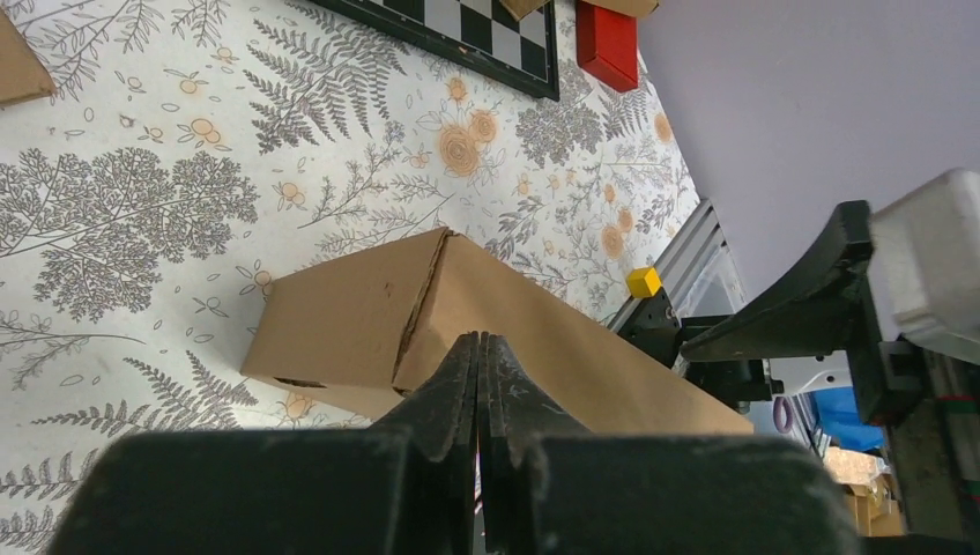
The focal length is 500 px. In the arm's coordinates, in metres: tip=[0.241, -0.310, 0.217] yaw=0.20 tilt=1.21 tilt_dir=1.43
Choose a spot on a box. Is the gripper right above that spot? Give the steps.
Box: pixel (369, 315)
Spot straight below the gripper: (264, 364)
Gap right in the picture: about -0.009 m, ignoring height (the point only appears right of the landing spot because of the viewpoint)
Gap up in the picture: about 0.014 m
Picture right, in the arm's axes = (cos(yaw), sin(yaw)) = (cos(0.20), sin(0.20)) = (0.980, 0.199)
Picture up, in the arm's axes = (-sin(yaw), cos(yaw)) = (-0.199, 0.980)
Move = gap right * picture right + gap up * picture up = -0.009 * (0.980, 0.199) + 0.014 * (-0.199, 0.980) = (-0.012, 0.012) m
New position = tip + move = (0.241, -0.310) + (-0.012, 0.012) = (0.229, -0.298) m
Distance to move = sqrt((-0.012)^2 + 0.012^2) = 0.017 m
Lined up (within 0.02 m)? 0.017 < 0.02, so yes
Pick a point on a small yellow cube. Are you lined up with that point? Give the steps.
Small yellow cube: pixel (644, 283)
Spot straight below the gripper: (264, 364)
Gap right in the picture: about 0.385 m
Gap up in the picture: about 0.101 m
Picture right, in the arm's axes = (cos(yaw), sin(yaw)) = (cos(0.20), sin(0.20)) = (0.980, 0.199)
Picture up, in the arm's axes = (-sin(yaw), cos(yaw)) = (-0.199, 0.980)
Move = gap right * picture right + gap up * picture up = 0.385 * (0.980, 0.199) + 0.101 * (-0.199, 0.980) = (0.357, 0.176) m
New position = tip + move = (0.241, -0.310) + (0.357, 0.176) = (0.598, -0.134) m
Distance to move = sqrt(0.357^2 + 0.176^2) = 0.398 m
Lined up (within 0.02 m)? 0.398 >= 0.02, so no
